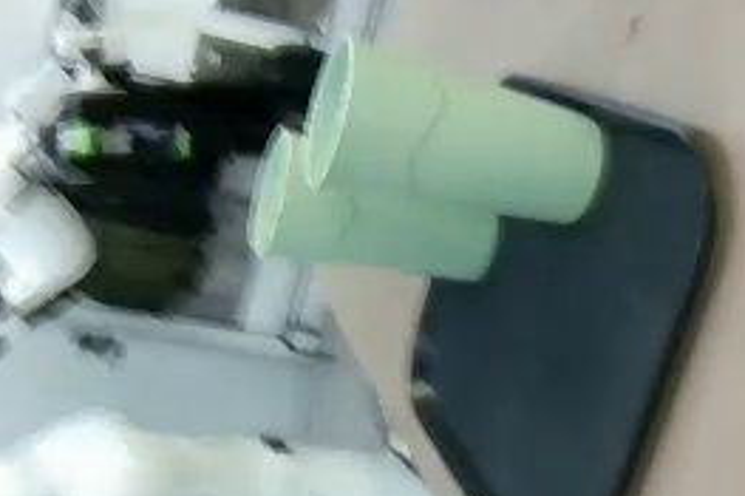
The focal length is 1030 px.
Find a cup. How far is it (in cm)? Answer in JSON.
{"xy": [304, 222], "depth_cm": 65.0}
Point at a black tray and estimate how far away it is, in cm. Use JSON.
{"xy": [542, 369], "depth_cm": 61.3}
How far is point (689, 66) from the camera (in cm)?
52.2
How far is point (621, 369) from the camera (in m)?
0.530
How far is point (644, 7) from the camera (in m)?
0.575
